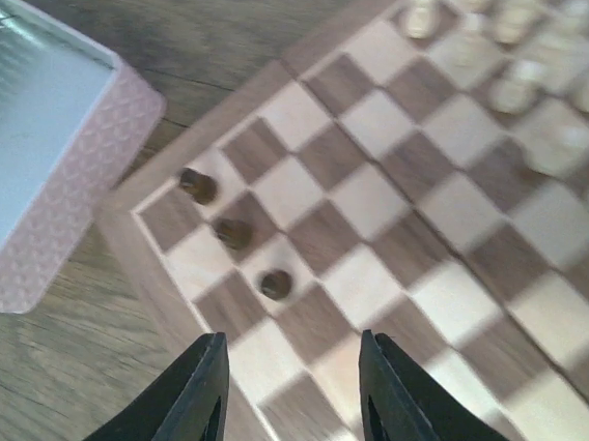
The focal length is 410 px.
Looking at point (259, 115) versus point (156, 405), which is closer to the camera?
point (156, 405)

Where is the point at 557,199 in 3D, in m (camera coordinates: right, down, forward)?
(0.122, -0.010, 0.188)

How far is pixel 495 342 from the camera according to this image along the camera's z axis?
18.1cm

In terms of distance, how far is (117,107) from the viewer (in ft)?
0.76

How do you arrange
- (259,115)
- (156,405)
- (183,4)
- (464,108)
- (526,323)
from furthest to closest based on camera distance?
(183,4) > (259,115) > (464,108) > (526,323) > (156,405)

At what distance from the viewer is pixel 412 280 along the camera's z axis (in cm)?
19.3

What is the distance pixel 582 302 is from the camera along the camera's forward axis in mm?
177

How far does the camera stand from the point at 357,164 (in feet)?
0.69

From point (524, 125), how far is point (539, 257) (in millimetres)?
65

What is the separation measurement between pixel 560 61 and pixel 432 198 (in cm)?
8.6

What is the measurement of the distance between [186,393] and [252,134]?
17.5 centimetres

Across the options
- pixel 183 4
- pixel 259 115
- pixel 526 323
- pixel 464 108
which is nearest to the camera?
pixel 526 323

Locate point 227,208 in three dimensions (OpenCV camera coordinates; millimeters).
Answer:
(-36, -7, 218)

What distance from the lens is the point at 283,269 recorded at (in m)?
0.20

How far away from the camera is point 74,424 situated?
0.24 meters

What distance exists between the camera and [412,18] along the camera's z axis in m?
0.21

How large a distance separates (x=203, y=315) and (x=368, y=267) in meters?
0.09

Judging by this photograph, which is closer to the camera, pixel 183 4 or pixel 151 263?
pixel 151 263

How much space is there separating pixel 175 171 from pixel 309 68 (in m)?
0.10

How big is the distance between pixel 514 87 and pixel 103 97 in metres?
0.21

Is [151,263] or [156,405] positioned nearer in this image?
[156,405]

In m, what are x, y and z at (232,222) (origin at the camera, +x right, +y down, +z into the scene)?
(-0.029, 0.001, 0.192)

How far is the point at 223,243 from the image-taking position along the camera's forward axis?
0.21 meters
